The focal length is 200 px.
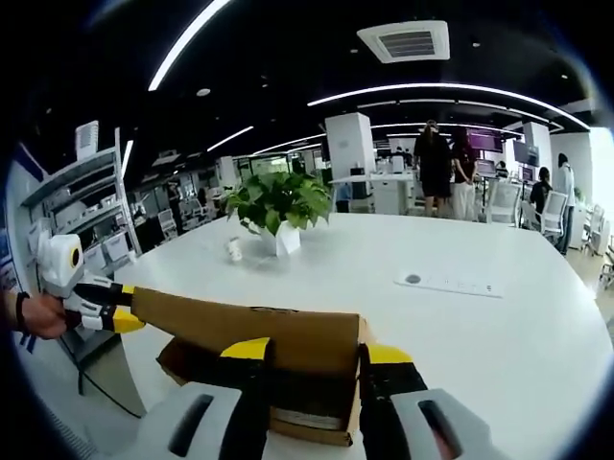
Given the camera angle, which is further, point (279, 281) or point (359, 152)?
point (359, 152)

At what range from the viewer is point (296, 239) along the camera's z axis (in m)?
0.75

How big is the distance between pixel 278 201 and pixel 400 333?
0.50 meters

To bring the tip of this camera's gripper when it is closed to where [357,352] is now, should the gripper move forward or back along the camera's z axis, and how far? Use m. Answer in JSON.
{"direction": "back", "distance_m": 0.029}

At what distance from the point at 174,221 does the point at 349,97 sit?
16.967ft

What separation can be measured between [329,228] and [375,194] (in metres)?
2.42

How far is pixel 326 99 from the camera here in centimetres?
331.3

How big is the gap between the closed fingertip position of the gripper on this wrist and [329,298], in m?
0.34

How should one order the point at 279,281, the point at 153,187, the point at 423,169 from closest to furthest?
the point at 279,281 < the point at 423,169 < the point at 153,187

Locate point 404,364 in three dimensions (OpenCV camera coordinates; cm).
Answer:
(4.1, 5.5, 7.6)

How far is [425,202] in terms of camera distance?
2.44 meters

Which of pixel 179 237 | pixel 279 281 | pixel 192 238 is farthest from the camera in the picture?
pixel 179 237

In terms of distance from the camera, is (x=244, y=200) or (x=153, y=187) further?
(x=153, y=187)

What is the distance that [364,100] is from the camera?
3.83 meters

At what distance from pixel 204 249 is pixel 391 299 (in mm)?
895

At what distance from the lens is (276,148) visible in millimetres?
5553

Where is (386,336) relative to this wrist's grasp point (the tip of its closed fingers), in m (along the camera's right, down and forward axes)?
(0.116, 0.107, 0.196)

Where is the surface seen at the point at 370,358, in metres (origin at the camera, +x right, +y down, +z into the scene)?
(0.027, 0.055, 0.086)

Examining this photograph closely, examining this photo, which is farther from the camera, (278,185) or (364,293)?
(278,185)

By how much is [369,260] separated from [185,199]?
18.922 ft

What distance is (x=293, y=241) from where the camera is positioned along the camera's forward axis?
73.9 cm

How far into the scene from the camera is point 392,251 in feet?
2.06

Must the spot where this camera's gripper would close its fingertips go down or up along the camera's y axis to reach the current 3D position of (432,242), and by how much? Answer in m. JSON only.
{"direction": "up", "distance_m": 0.069}

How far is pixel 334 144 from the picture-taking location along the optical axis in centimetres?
488.9

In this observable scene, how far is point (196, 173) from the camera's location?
5126mm

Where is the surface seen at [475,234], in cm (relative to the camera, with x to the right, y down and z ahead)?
(65.8, -5.1, 64.2)

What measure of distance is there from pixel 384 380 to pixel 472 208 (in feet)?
9.71
